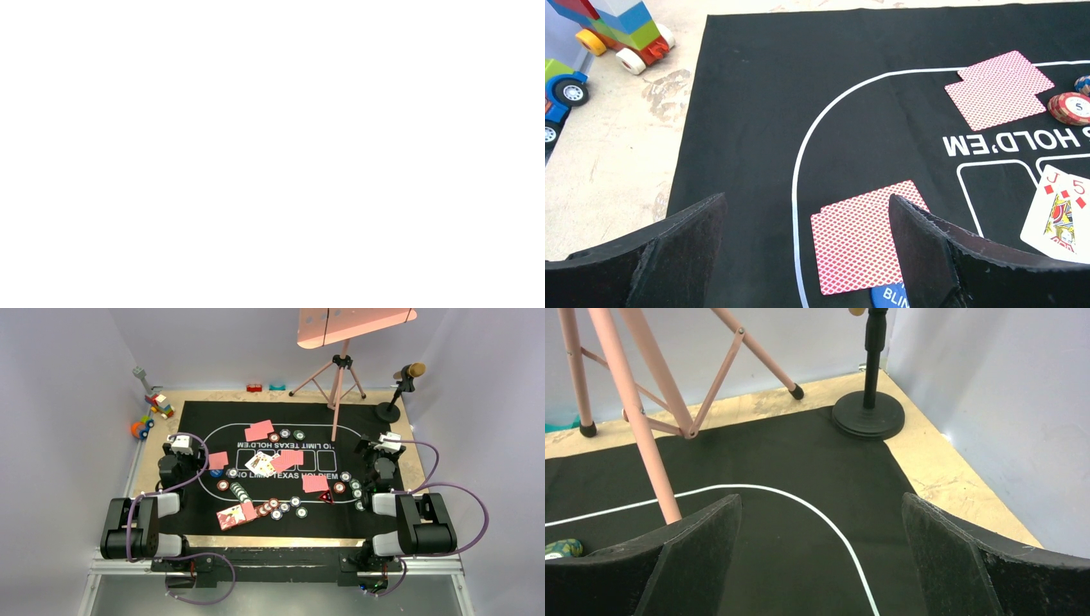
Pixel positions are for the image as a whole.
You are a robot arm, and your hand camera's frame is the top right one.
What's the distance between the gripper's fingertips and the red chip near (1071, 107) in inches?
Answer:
12.0 in
